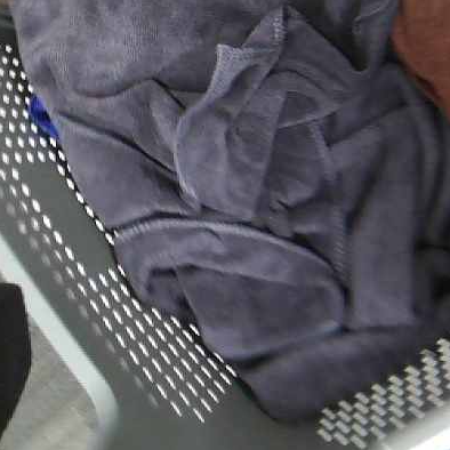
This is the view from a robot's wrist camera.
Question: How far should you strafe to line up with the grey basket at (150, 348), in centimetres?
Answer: Roughly 4.9 cm left for the grey basket at (150, 348).

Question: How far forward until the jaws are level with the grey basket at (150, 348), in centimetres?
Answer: The grey basket at (150, 348): 13.8 cm.

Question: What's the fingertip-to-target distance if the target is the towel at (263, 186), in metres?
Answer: Close to 0.218 m.

